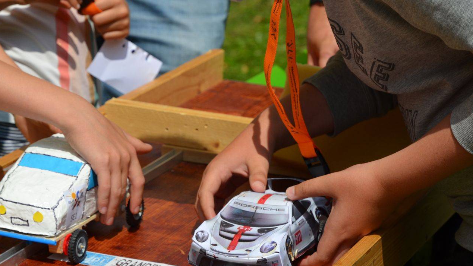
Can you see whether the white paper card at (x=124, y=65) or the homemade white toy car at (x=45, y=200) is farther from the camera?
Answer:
the white paper card
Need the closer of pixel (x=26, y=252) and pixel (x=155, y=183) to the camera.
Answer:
pixel (x=26, y=252)
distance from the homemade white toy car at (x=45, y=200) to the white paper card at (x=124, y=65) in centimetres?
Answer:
55.9 centimetres
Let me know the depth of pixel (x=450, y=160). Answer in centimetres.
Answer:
91.4 centimetres
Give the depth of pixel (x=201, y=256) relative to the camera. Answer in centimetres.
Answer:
97.7 centimetres
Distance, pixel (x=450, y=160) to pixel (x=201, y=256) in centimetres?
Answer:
25.9 centimetres
